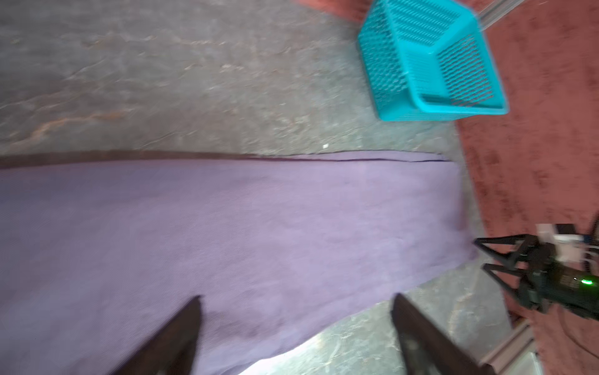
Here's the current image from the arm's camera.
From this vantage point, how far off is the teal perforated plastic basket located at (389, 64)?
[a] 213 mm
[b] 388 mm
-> [b] 388 mm
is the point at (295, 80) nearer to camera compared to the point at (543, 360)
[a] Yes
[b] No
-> [a] Yes
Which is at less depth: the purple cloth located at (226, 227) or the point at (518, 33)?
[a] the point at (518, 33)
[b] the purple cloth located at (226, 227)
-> [b] the purple cloth located at (226, 227)
